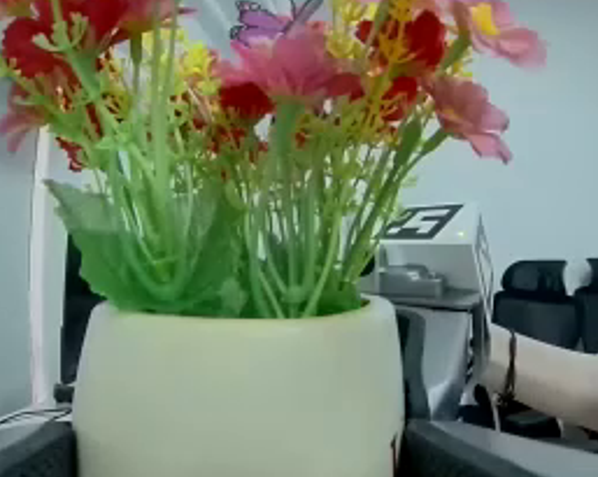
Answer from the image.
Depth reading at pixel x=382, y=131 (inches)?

3.2

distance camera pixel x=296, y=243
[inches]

3.3

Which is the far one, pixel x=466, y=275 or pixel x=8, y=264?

pixel x=8, y=264

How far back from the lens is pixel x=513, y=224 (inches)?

65.2

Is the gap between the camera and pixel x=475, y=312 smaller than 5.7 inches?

No

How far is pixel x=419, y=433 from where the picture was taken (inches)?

3.2

